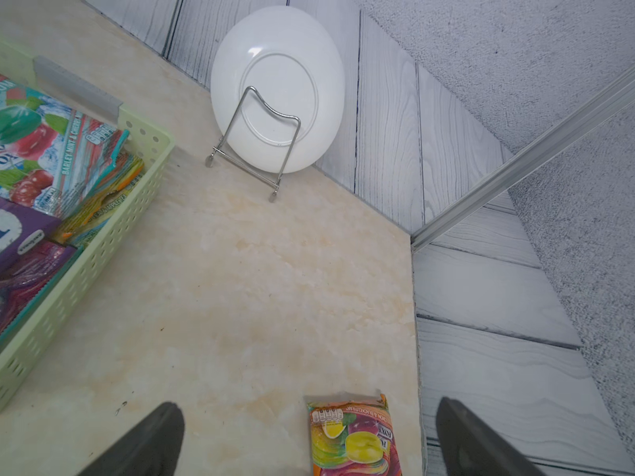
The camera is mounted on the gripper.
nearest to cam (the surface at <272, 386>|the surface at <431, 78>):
The surface at <272, 386>
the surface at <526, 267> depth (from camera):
46.9 cm
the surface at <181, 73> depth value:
50.3 cm
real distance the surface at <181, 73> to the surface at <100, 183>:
32.3 cm
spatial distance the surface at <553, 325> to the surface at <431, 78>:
42.5 cm
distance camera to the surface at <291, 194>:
49.8 cm
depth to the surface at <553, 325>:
39.4 cm
